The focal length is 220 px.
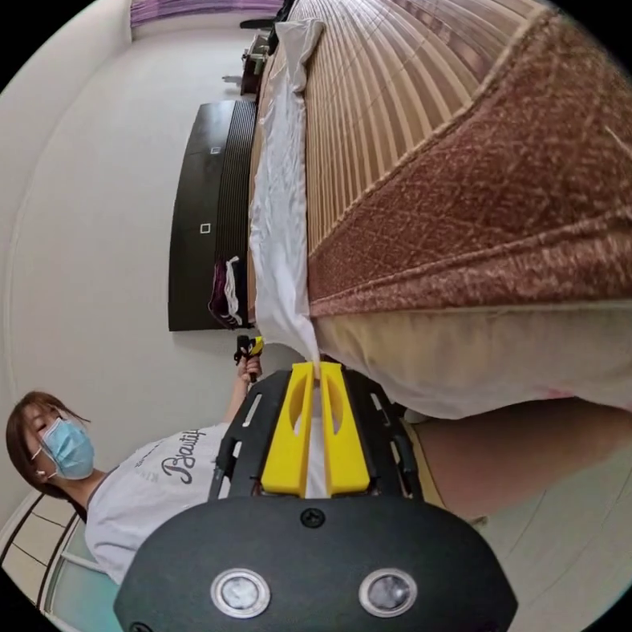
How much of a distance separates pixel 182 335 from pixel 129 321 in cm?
49.1

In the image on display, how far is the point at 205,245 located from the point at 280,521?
76.48 inches

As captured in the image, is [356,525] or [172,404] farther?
[172,404]

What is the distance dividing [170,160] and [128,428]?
2432 mm

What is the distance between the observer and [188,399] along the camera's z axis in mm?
1656

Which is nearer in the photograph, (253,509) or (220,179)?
(253,509)

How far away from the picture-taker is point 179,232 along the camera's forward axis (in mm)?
1614

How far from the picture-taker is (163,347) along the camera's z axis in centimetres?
159.9

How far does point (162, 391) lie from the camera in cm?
157.4

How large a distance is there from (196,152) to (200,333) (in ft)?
5.428

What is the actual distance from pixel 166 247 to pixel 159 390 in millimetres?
1192

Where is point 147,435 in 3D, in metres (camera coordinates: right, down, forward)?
(-1.494, 1.003, 1.474)

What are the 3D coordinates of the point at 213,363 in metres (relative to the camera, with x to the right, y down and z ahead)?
(-0.851, 0.380, 1.732)

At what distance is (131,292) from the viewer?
4.924 ft

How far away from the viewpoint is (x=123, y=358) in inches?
57.06

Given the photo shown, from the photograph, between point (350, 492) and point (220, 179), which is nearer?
point (350, 492)

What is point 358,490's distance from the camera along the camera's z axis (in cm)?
5.3

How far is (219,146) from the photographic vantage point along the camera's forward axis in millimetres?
1653

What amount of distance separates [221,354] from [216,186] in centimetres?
142.8

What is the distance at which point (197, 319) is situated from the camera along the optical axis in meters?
1.648

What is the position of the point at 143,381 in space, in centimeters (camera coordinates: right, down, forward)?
(-144.9, 51.0, 151.5)
